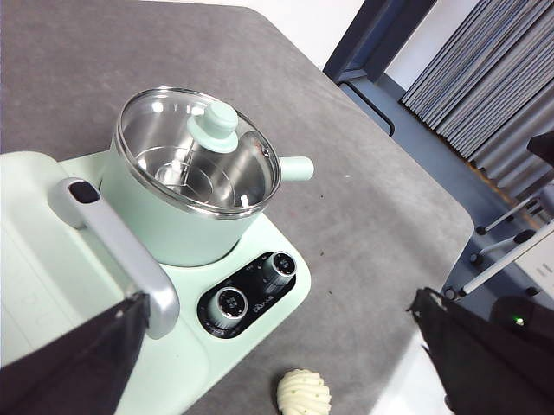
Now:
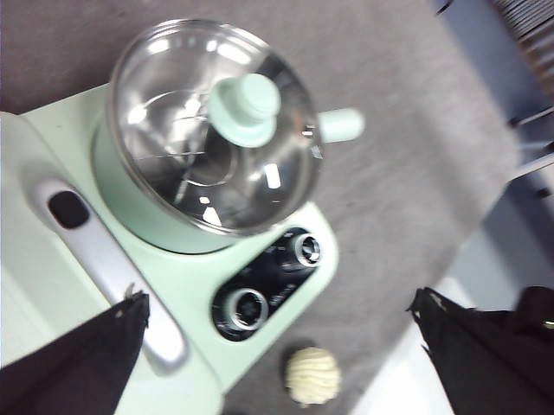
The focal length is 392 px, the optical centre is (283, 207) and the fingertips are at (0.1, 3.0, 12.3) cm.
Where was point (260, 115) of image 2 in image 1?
[225, 124]
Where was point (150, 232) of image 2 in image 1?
[152, 241]
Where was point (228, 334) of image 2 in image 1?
[215, 331]
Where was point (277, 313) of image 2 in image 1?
[260, 318]
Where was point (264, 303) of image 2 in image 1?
[246, 301]
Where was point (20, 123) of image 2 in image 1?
[46, 158]
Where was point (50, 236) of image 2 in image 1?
[67, 229]
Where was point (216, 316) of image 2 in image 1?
[203, 316]
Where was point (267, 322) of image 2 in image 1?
[251, 325]
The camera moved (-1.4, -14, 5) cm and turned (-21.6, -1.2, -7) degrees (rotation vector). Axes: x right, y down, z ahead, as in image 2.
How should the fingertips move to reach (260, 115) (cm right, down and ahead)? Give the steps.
Same point in image 1: (225, 124)
Lens distortion: small
Corrected for the turn = (225, 124) rotated by (21.6, 1.2, 7) degrees = (246, -60)
Parallax in y = -60 - 115 = -175 px
Pixels from centre = -60 - 207 = -267 px
Depth = (focal length * move down - pixels from centre * move ahead) / parallax = (392 * (-14) - (-267) * 5) / (-175) = (-5488 - (-1335)) / (-175) = -4153 / (-175) = 23.7 cm
Right of the camera = (x - centre x) * depth / focal length = (260 - 283) * 23.7 / 392 = -1.4 cm
Down from the camera = (y - centre y) * depth / focal length = (115 - 207) * 23.7 / 392 = -5.6 cm
From the fingertips = (right, down, depth) - fingertips = (-1.4, -5.6, 23.7) - (0.1, 3.0, 12.3) = (-1.5, -8.6, 11.4) cm
Between the fingers? no
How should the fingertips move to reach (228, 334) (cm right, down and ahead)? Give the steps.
Same point in image 1: (215, 331)
Lens distortion: small
Corrected for the turn = (215, 331) rotated by (21.6, 1.2, 7) degrees = (221, 171)
Parallax in y = 171 - 334 = -163 px
Pixels from centre = 171 - 207 = -36 px
Depth = (focal length * move down - pixels from centre * move ahead) / parallax = (392 * (-14) - (-36) * 5) / (-163) = (-5488 - (-180)) / (-163) = -5308 / (-163) = 32.6 cm
Right of the camera = (x - centre x) * depth / focal length = (228 - 283) * 32.6 / 392 = -4.6 cm
Down from the camera = (y - centre y) * depth / focal length = (334 - 207) * 32.6 / 392 = 10.6 cm
From the fingertips = (right, down, depth) - fingertips = (-4.6, 10.6, 32.6) - (0.1, 3.0, 12.3) = (-4.7, 7.6, 20.3) cm
Between the fingers? no
